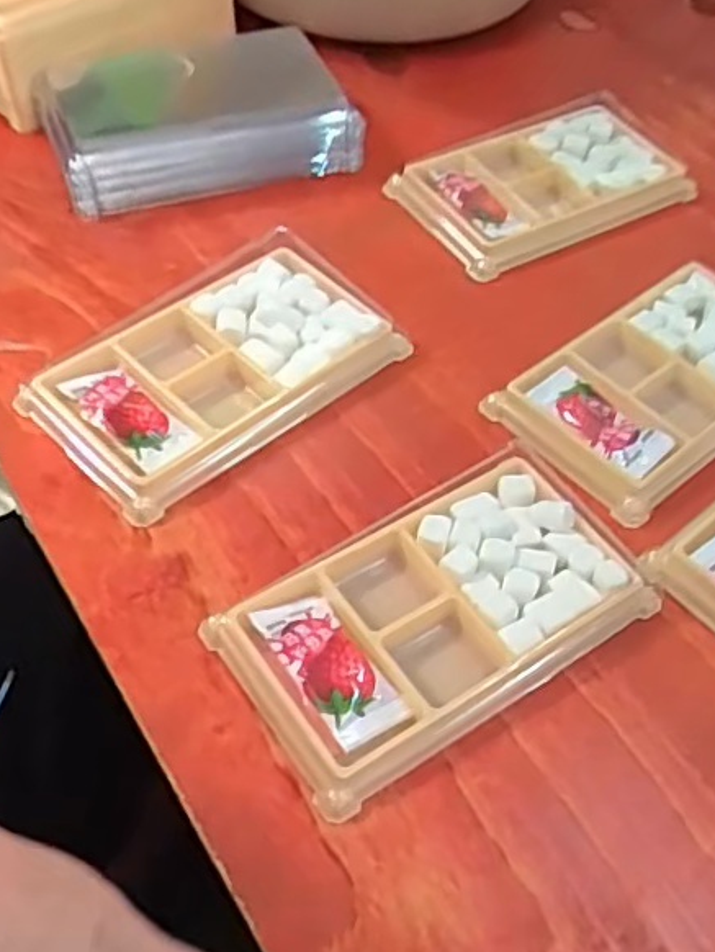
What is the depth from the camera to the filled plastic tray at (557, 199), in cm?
44.7
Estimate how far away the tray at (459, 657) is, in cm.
30.5
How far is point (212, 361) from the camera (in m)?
0.343
